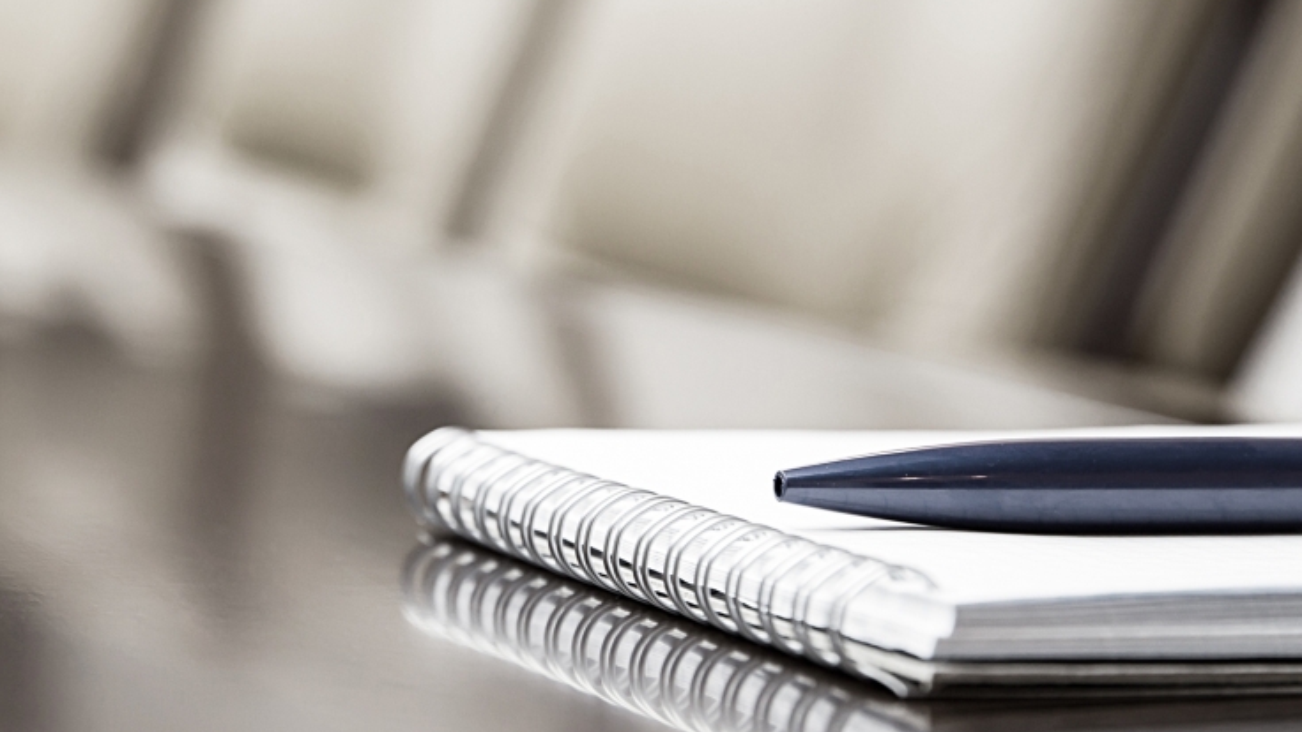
### Can you tell how far the spiral wire coil @ (646, 547) is from the camera, in centimeters? Roughly is fine. Return JSON.
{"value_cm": 46}

